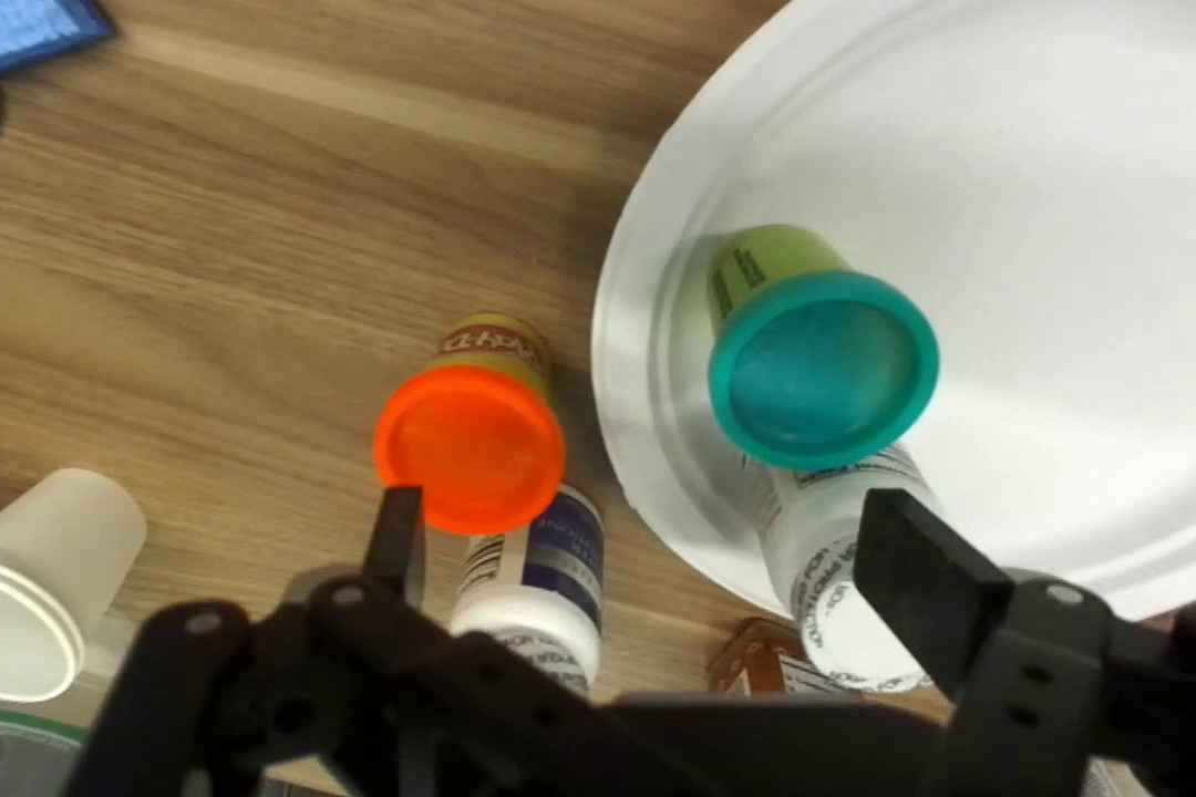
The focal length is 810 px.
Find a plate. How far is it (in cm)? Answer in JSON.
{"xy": [957, 131], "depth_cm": 20.5}
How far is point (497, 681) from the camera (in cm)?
9.0
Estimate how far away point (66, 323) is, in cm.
27.6
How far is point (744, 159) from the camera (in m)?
0.207
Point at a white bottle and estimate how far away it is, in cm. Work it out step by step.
Pixel: (534, 568)
Edges: (466, 562), (602, 596)
Apparent size = √((602 − 466)² + (596 − 562)²) = 140 px
Physical size ≈ 4.3 cm
Depth = focal length × physical size ÷ apparent size = 810 × 4.3 ÷ 140 = 24.9 cm
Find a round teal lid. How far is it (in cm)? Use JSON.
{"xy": [824, 363], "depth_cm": 18.7}
